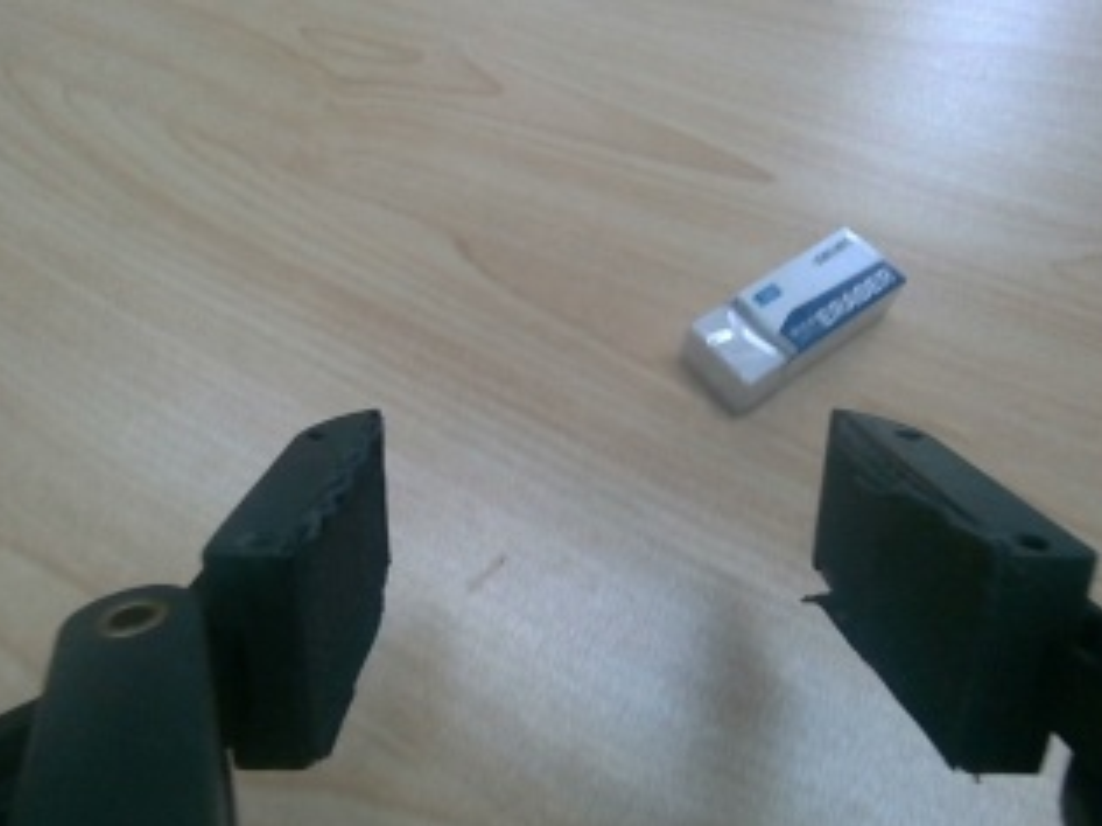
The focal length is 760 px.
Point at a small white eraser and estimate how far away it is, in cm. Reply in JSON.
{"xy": [823, 295], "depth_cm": 14.6}
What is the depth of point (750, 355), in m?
0.140
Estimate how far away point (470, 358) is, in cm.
15.3
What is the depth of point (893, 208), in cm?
17.3
